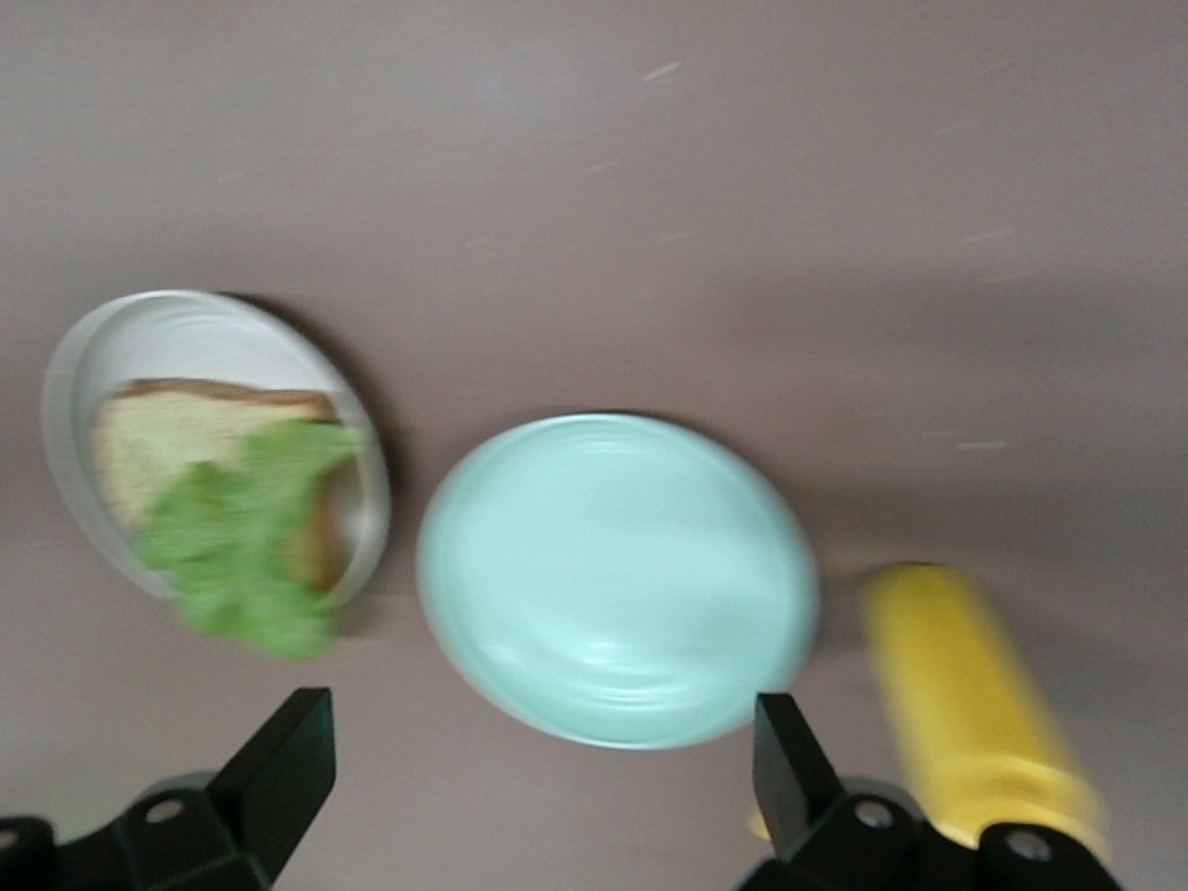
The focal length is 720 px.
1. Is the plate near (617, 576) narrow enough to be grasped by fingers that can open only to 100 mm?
No.
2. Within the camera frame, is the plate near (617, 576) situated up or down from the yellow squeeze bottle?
Up.
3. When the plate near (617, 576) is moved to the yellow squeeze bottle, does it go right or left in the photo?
Right.
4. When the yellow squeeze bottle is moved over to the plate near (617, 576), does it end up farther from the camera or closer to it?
Farther.
